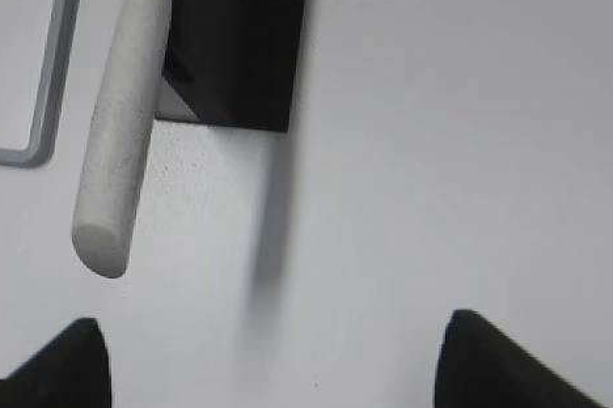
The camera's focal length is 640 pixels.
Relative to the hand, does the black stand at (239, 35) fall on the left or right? left
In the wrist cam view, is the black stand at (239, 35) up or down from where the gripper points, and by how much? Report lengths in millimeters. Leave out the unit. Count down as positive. -27
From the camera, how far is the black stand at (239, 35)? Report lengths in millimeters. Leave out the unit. 338
